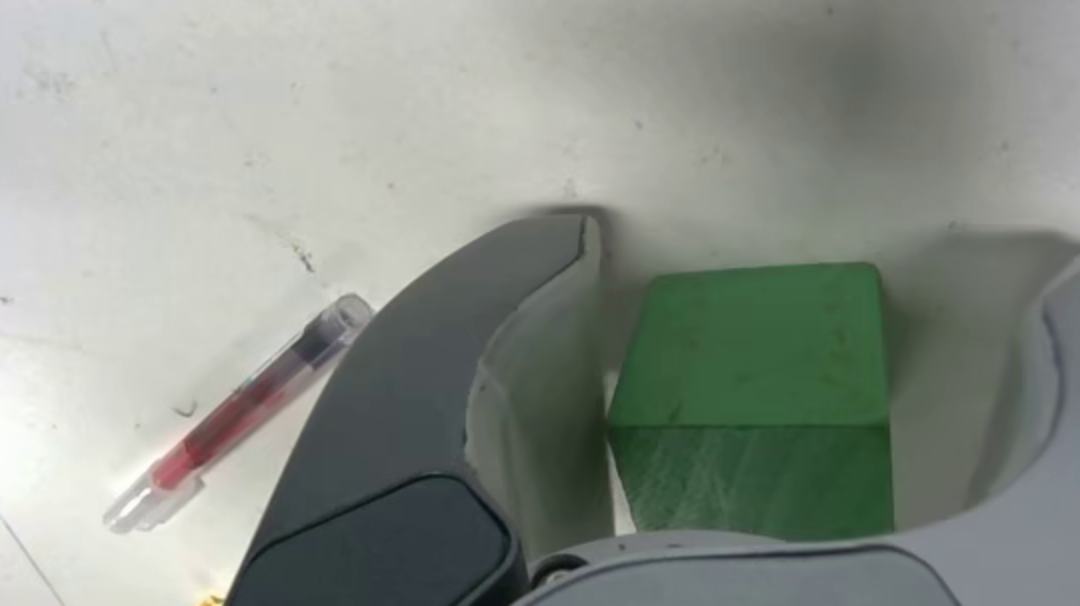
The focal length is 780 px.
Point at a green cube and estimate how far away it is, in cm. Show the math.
Pixel: (747, 421)
Endpoints: (611, 412), (887, 399)
Apparent size = sqrt((887 - 611)^2 + (412 - 399)^2) = 276 px
Actual size: about 3.9 cm
Depth = focal length * actual size / apparent size = 780 * 3.9 / 276 = 11.0 cm
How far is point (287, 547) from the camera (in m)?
0.071
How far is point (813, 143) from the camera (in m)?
0.123
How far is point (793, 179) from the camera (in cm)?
12.8
